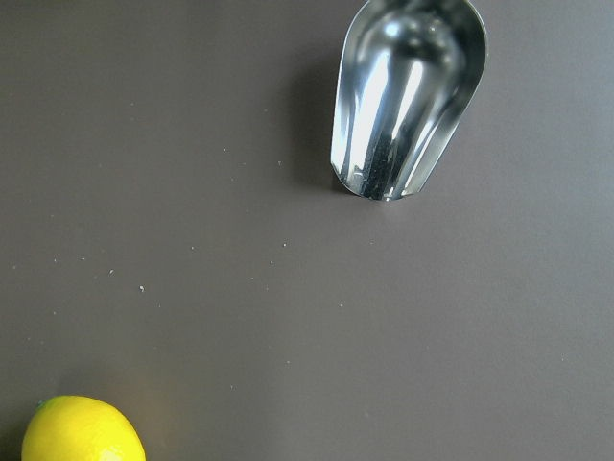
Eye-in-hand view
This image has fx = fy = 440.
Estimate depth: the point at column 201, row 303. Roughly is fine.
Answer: 13 in
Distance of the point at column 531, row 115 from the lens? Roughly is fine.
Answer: 13 in
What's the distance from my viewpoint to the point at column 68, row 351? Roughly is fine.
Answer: 13 in
